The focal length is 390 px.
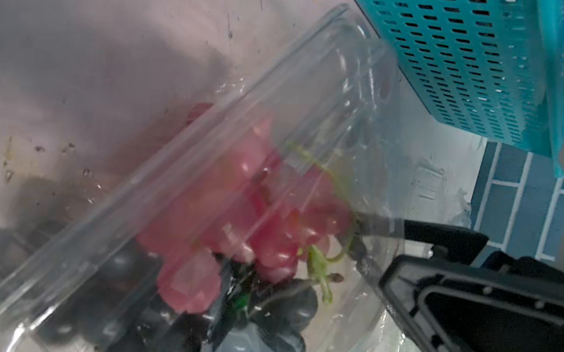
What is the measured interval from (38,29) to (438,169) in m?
0.455

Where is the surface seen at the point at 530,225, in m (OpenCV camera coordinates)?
(0.362, 0.073, 0.692)

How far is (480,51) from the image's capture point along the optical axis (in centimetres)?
26.2

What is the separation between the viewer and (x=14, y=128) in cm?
11.2

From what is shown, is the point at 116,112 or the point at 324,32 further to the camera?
the point at 324,32

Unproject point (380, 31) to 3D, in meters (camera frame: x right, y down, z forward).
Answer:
(0.061, -0.090, 0.291)

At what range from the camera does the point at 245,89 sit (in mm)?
200

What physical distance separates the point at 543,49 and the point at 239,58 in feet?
0.463

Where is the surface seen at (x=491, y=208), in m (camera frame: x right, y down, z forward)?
(0.322, 0.052, 0.721)

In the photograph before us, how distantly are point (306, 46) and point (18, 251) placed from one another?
0.182 m

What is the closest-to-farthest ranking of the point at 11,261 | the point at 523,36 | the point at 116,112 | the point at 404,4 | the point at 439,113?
the point at 11,261, the point at 116,112, the point at 523,36, the point at 404,4, the point at 439,113

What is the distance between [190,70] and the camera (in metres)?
0.169

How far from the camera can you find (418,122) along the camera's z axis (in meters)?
0.414

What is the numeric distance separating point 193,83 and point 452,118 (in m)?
0.304

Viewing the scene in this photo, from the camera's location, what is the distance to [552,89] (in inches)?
9.82

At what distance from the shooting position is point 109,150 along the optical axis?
0.464 feet

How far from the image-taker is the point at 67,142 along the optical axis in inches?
5.00

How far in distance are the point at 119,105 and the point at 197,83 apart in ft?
0.136

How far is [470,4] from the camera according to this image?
22.3cm

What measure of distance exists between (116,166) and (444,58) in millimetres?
231

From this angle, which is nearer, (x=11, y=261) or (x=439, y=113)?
(x=11, y=261)

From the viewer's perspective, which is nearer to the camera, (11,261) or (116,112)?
(11,261)

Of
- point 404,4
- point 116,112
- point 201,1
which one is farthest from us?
point 404,4
